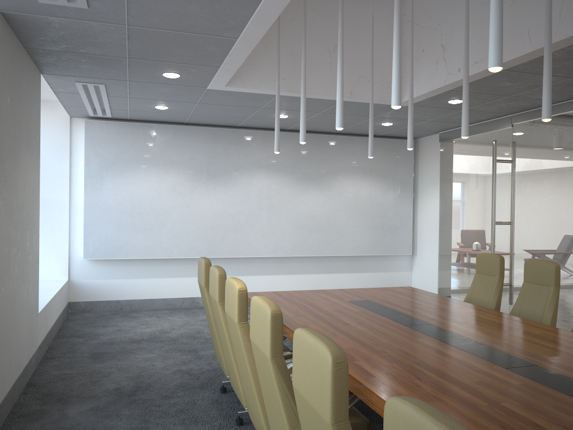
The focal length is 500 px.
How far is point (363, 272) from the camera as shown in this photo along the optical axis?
34.8ft

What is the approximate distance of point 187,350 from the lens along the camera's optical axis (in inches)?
261

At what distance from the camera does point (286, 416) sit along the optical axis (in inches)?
98.3

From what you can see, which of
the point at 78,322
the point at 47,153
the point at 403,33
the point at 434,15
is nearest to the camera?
the point at 434,15

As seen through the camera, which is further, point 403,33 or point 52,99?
point 52,99

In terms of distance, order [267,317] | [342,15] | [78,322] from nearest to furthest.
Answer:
1. [267,317]
2. [342,15]
3. [78,322]

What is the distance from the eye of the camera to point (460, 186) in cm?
935

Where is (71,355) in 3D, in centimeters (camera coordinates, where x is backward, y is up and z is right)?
(-636, -180, -275)

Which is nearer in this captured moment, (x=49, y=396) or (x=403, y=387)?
(x=403, y=387)

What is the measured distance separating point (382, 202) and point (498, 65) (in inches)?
317

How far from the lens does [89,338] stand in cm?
719

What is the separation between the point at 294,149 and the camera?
9.90 m

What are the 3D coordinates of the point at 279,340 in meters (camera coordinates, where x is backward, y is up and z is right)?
(-2.53, -0.64, -0.04)

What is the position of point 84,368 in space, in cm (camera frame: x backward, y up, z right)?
(-583, -181, -237)

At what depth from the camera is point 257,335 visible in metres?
2.72

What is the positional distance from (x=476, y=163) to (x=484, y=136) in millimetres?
499

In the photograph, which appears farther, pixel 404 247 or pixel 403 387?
pixel 404 247

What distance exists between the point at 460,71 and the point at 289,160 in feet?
14.6

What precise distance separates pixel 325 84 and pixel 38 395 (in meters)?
5.08

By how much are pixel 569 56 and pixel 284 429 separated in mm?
4697

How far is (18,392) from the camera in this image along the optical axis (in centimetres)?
493

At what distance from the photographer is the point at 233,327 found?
345cm

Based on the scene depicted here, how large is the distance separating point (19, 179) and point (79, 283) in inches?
175
